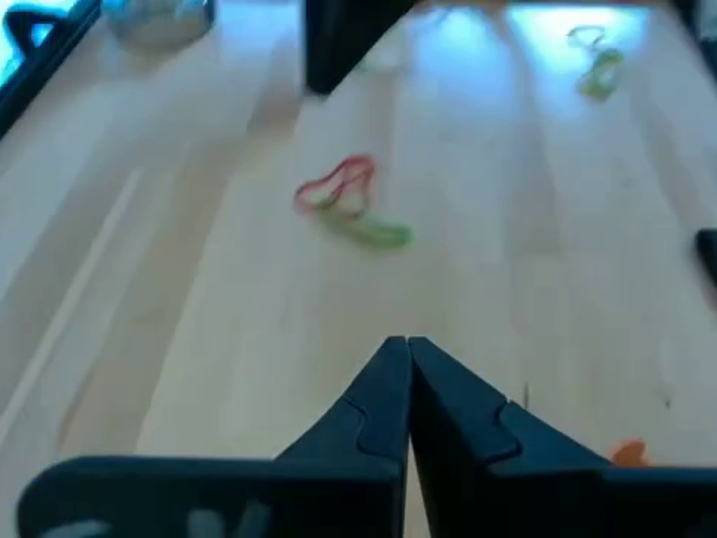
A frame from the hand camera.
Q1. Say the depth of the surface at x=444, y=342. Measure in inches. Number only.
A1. 13.1

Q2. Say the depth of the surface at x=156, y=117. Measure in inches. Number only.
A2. 19.1

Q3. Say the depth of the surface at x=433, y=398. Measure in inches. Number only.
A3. 3.1

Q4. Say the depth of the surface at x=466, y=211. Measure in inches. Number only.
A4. 16.0

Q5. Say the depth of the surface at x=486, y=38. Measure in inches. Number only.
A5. 22.3

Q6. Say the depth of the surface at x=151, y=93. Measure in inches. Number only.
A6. 20.0

